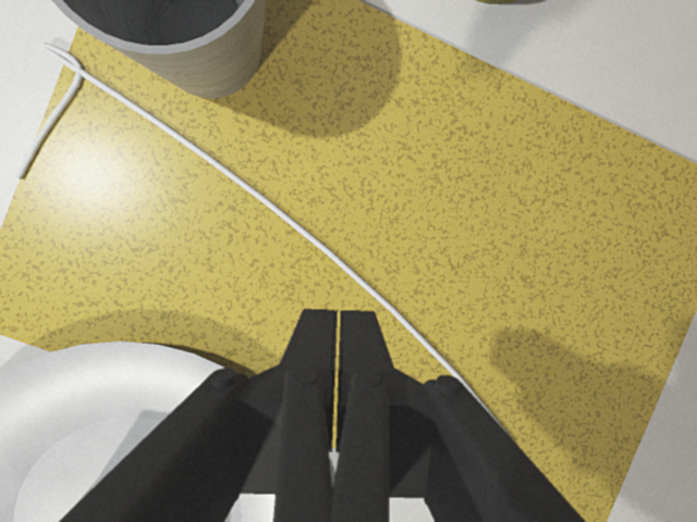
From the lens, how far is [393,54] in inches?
9.99

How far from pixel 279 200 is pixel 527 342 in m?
0.19

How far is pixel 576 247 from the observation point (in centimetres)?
27.4

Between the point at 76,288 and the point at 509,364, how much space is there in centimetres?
27.7

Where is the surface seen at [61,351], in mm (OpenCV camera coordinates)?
(-161, 51, 229)

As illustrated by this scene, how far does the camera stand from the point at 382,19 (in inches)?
9.91

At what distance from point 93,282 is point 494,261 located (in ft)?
0.82

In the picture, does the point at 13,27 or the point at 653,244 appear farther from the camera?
the point at 653,244

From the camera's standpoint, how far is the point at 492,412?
0.28 m

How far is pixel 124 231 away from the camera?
0.24 m

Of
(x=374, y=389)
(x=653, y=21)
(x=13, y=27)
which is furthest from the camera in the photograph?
(x=653, y=21)

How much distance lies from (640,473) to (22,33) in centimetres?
49.1

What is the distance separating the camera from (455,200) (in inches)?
10.39

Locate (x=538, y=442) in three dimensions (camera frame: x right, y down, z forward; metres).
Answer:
(0.131, 0.125, 0.281)

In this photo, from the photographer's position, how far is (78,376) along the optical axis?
234 millimetres

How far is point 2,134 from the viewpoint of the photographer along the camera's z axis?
9.32 inches

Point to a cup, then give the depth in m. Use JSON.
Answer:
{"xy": [174, 23], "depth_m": 0.236}
